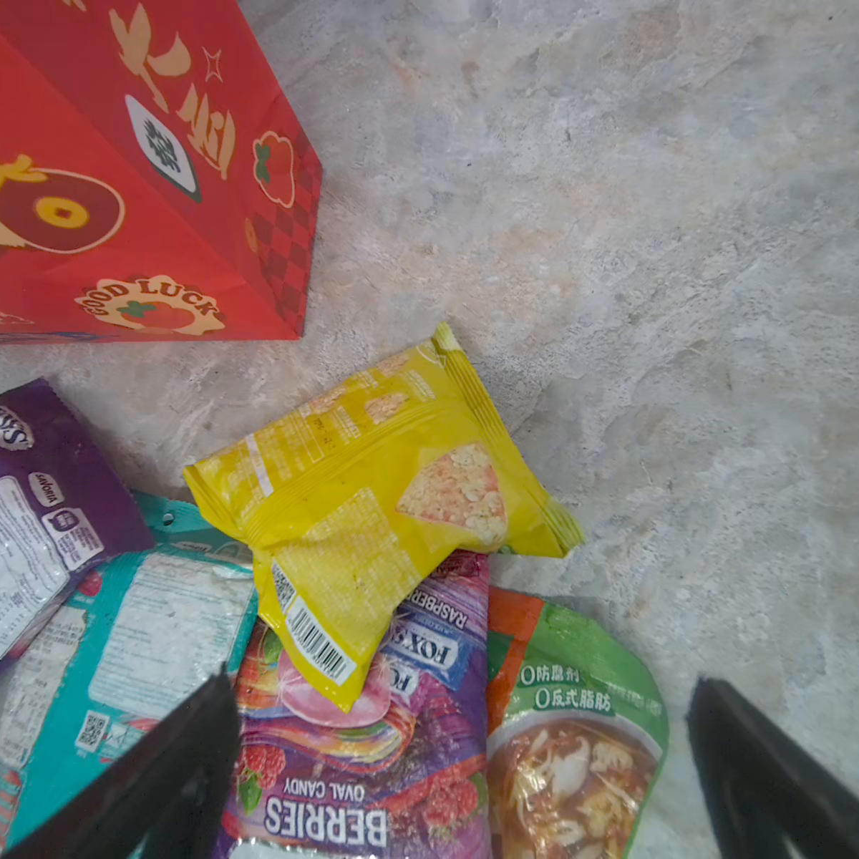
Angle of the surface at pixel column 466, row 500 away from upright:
52°
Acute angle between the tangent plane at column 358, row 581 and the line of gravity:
73°
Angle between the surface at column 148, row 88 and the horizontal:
88°
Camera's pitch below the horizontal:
71°
